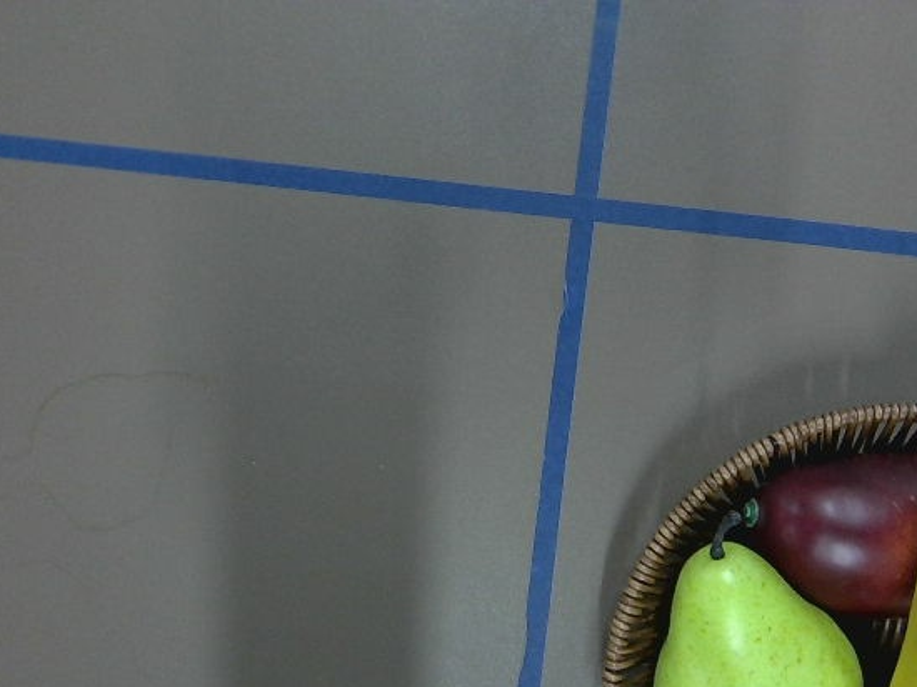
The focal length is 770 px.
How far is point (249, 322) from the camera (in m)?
0.334
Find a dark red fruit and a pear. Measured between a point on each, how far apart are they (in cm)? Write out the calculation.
Dark red fruit: pixel (847, 526), depth ~ 27.7 cm
Pear: pixel (756, 669), depth ~ 26.6 cm
Gap across the image ~ 6.0 cm
Depth gap = 27.7 - 26.6 = 1.1 cm
Straight-line distance = sqrt(gap across the image**2 + depth gap**2) = sqrt(6.0**2 + 1.1**2) = 6.1 cm
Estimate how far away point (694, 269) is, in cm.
33.3
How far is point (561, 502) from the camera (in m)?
0.339
